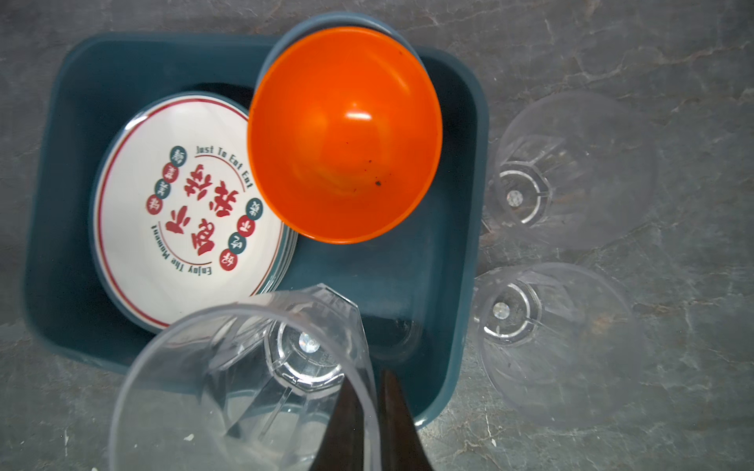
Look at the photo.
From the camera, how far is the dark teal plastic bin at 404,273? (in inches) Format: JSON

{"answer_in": 9.4}

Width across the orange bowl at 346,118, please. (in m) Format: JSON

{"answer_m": 0.112}

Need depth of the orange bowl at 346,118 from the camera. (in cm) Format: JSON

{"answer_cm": 17.3}

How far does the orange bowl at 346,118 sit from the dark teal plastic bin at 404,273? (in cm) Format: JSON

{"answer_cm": 13.3}

